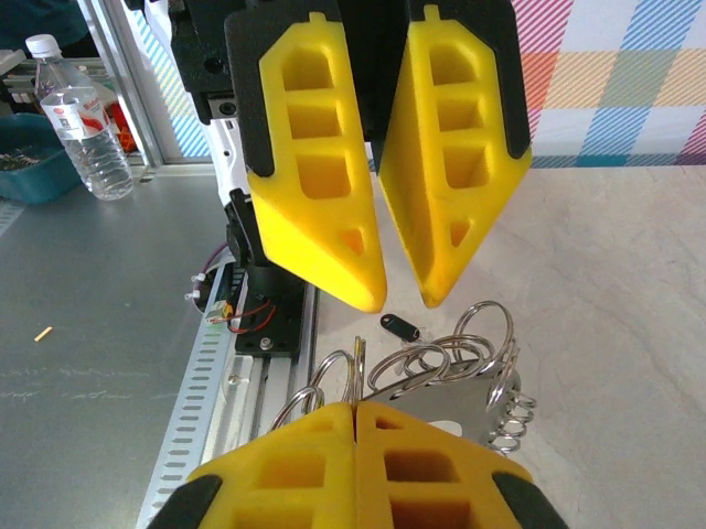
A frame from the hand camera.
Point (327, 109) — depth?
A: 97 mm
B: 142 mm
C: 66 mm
A: 97 mm

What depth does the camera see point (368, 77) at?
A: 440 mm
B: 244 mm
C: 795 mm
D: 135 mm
D: 135 mm

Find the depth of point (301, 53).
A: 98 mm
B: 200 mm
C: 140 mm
A: 98 mm

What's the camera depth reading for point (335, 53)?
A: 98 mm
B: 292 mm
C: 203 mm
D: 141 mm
A: 98 mm

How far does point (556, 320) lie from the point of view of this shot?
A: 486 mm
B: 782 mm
A: 486 mm

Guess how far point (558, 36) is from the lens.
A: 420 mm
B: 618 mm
B: 618 mm

